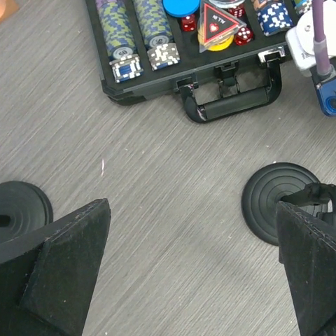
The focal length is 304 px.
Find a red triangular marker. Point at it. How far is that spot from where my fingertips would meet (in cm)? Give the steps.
Where the fingertips would meet: pixel (190, 206), depth ≈ 14.9 cm
Red triangular marker: pixel (216, 21), depth ≈ 40.4 cm
Forward = object depth - fingertip depth = 40.4 - 14.9 = 25.5 cm
Right of the fingertips ≈ 3.0 cm
Down from the fingertips ≈ -21.6 cm
Total distance = √(forward² + right² + down²) = √(25.5² + 3.0² + (-21.6)²) = 33.6 cm
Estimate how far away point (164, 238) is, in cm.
41.2
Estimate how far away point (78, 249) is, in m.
0.111
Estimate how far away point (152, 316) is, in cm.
39.5
